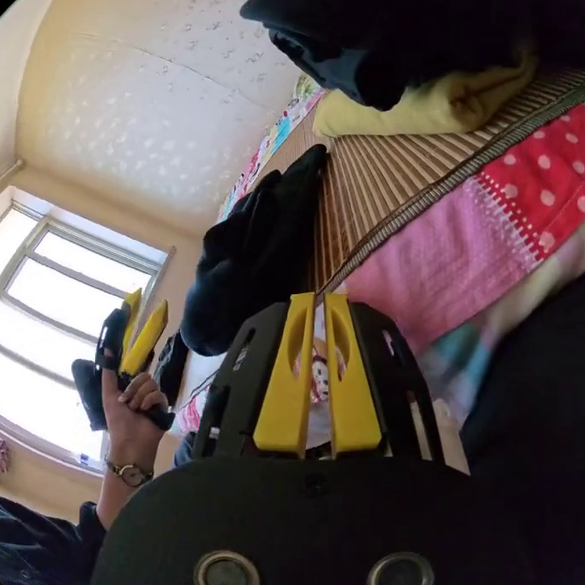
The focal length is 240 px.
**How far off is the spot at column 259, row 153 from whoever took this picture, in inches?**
58.5 in.

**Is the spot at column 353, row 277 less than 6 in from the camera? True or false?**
False.

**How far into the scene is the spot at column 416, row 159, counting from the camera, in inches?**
7.5 in.

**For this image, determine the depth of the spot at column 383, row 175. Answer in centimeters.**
22.9 cm.

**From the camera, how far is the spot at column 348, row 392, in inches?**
2.7 in.

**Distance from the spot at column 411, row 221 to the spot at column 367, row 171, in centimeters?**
13.1 cm.

